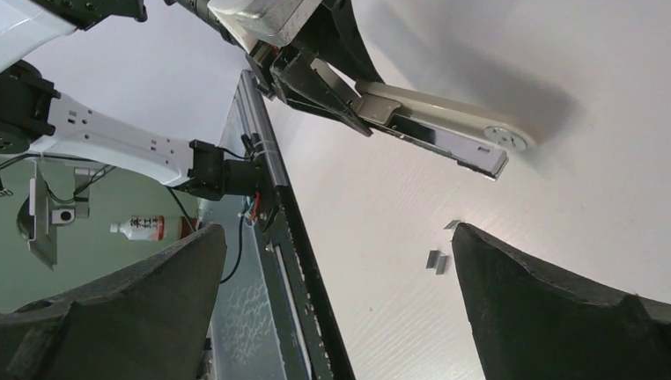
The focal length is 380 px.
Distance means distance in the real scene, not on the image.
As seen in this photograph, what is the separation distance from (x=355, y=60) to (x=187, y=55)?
2.069 ft

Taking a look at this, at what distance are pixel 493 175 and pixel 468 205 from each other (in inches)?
2.47

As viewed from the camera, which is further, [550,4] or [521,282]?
[550,4]

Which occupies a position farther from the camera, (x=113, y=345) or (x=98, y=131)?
(x=98, y=131)

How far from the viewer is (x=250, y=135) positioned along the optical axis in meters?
0.767

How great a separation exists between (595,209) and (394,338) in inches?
8.34

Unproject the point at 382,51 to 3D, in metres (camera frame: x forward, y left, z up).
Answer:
(0.408, -0.051, 0.150)

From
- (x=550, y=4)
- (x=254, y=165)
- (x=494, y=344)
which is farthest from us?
(x=254, y=165)

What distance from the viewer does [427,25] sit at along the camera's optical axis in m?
0.348

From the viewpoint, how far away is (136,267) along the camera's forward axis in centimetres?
9.9

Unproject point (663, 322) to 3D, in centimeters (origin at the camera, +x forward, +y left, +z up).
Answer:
(5.4, -4.8, -1.9)

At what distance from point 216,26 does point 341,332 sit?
1.105 ft

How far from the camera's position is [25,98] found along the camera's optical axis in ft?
1.335

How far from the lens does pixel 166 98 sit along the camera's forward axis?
0.848 meters

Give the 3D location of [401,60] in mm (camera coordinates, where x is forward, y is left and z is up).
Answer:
(377, -67, 130)

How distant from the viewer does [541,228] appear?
0.240 metres

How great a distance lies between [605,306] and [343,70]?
27.7 cm

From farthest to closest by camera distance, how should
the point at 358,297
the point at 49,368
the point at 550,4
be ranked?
the point at 358,297, the point at 550,4, the point at 49,368

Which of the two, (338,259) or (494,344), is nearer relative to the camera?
(494,344)

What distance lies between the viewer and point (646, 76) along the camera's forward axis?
19.7 cm

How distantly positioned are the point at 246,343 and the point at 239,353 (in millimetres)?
39

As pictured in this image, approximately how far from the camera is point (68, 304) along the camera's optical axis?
74 mm

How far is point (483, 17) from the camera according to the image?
293mm
